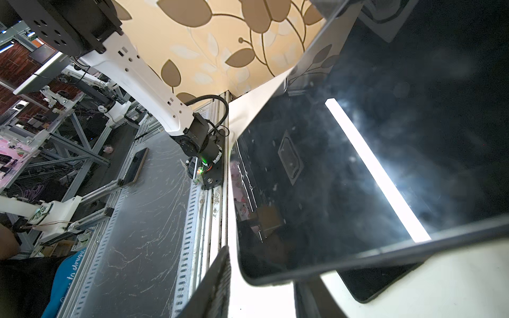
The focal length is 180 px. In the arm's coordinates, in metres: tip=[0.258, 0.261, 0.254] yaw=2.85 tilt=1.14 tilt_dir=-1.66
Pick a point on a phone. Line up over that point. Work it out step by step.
Phone: at (370, 162)
Where the gripper would land: (258, 256)
Offset right in the image ~ 0.055 m
Offset up in the image ~ 0.012 m
Image right, in the arm's axes = (cos(yaw), sin(yaw)) = (cos(2.85), sin(2.85)) = (-0.958, 0.287)
Image up, in the arm's axes = (-sin(yaw), cos(yaw)) = (-0.287, -0.958)
Move = offset right * image right + offset up * image up = 0.055 * (-0.958, 0.287) + 0.012 * (-0.287, -0.958) = (-0.056, 0.004) m
Target = tip + move = (0.258, 0.261) + (-0.056, 0.004) = (0.202, 0.265) m
Length of the move = sqrt((-0.056)**2 + 0.004**2) = 0.056 m
Lined up already (within 0.02 m)? 0.056 >= 0.02, so no
